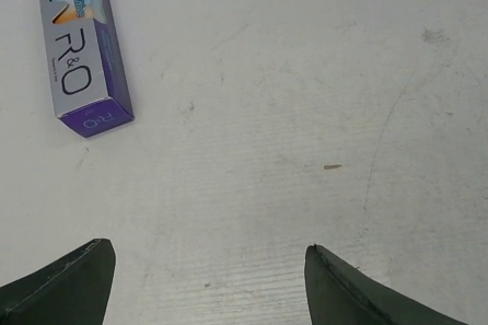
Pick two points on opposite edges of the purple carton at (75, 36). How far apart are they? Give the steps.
Real size ≈ 6.2 cm
Edges: (45, 43), (115, 29)
Apparent size = √((115 − 45)² + (43 − 29)²) = 71 px
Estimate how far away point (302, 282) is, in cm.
29.1
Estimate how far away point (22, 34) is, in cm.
42.5
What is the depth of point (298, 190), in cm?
31.1
